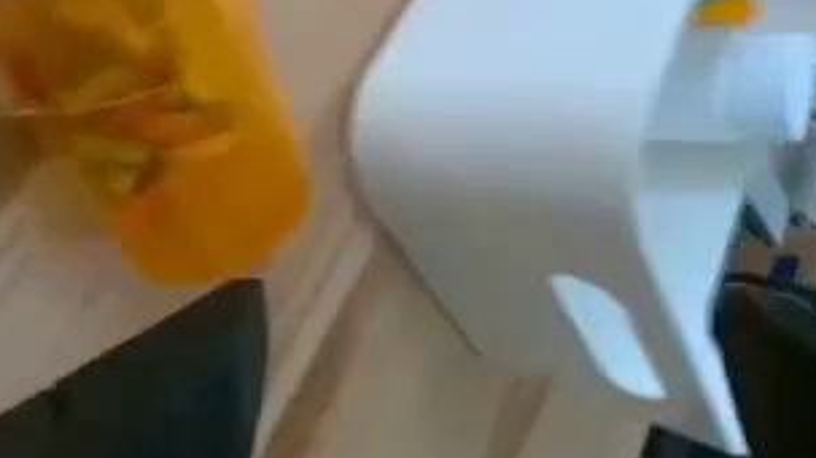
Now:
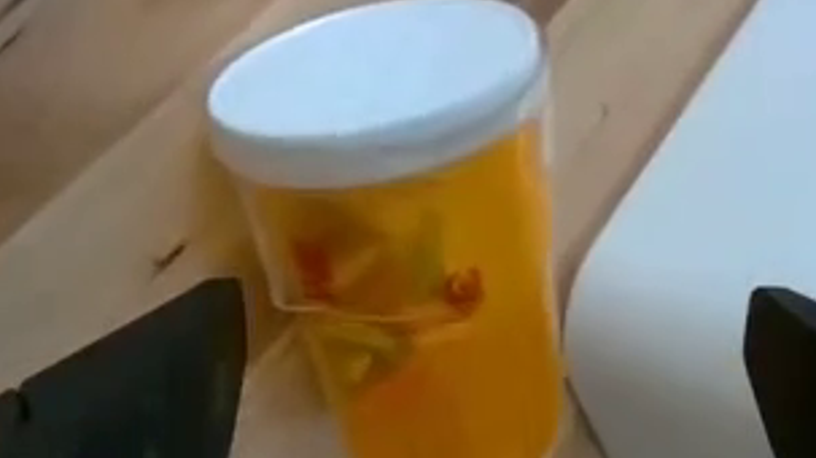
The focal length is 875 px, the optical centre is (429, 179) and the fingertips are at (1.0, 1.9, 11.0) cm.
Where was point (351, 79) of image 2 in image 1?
out of view
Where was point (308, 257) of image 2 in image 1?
[14, 59]
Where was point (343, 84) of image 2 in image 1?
out of view
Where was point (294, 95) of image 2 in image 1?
out of view
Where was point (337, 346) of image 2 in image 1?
[97, 166]
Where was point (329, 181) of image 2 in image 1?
out of view
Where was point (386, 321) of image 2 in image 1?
[133, 135]
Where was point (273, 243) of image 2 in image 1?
out of view
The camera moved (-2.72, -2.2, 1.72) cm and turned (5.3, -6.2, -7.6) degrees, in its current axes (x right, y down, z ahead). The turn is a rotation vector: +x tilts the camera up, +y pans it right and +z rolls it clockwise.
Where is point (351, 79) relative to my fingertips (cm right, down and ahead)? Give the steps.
In image 1: out of view, so can't triangulate
Estimated depth ~ 11.1 cm
Right of the camera = (x - centre x) * depth / focal length = (351 - 429) * 11.1 / 875 = -1.0 cm
Down from the camera = (y - centre y) * depth / focal length = (79 - 179) * 11.1 / 875 = -1.3 cm
Offset = (right, down, depth) - fingertips = (-1.0, -1.3, 11.1) - (1.0, 1.9, 11.0) = (-2.0, -3.2, 0.1) cm
Would closing now pinch that exact spot? no
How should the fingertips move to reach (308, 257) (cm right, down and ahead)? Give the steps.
In image 1: (14, 59)
Lens distortion: small
Corrected for the turn = (14, 59) rotated by (-5.3, 6.2, 7.6) degrees = (141, 99)
Shift in x = 141 - 308 = -167 px
Pixels from centre = 141 - 429 = -288 px
Depth = (focal length * move right - pixels from centre * move ahead) / shift = (875 * (-2.72) - (-288) * 1.72) / (-167) = (-2380 - (-495.36)) / (-167) = -1884.64 / (-167) = 11.3 cm
Right of the camera = (x - centre x) * depth / focal length = (308 - 429) * 11.3 / 875 = -1.6 cm
Down from the camera = (y - centre y) * depth / focal length = (257 - 179) * 11.3 / 875 = 1.0 cm
Offset = (right, down, depth) - fingertips = (-1.6, 1.0, 11.3) - (1.0, 1.9, 11.0) = (-2.6, -0.9, 0.3) cm
Would closing now pinch that exact spot? maybe
